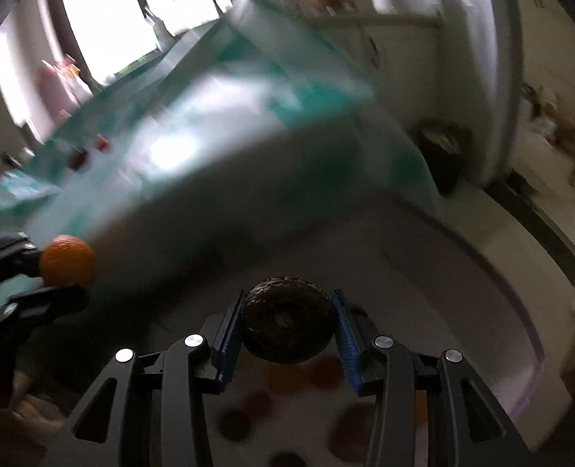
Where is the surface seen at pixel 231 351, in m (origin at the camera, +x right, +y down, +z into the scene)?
(-0.023, 0.049, 0.088)

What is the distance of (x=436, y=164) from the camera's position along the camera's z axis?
30.58 inches

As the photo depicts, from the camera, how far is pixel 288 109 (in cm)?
16.4

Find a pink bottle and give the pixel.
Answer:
(56, 86)

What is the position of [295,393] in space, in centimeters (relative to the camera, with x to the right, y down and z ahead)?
(0.9, 18.3, 22.9)

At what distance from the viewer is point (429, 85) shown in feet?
2.527

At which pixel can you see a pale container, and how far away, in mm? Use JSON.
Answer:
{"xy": [461, 290], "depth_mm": 190}

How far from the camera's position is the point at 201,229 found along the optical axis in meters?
0.161

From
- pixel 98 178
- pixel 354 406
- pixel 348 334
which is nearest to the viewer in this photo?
pixel 348 334

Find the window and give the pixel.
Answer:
(132,22)

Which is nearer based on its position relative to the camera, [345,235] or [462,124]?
[345,235]

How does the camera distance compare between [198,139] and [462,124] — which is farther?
[462,124]

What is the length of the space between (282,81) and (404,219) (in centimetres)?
19.8

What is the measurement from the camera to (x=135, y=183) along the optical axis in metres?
0.157

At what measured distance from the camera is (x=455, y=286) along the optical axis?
198 millimetres

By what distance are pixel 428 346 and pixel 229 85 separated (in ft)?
1.298

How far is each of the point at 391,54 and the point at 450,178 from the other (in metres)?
0.539

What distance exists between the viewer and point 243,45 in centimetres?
24.7

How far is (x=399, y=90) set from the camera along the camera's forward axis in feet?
2.477

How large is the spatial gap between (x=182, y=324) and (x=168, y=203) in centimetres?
15.5

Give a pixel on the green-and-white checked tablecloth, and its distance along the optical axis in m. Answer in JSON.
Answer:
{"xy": [209, 135], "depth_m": 0.172}
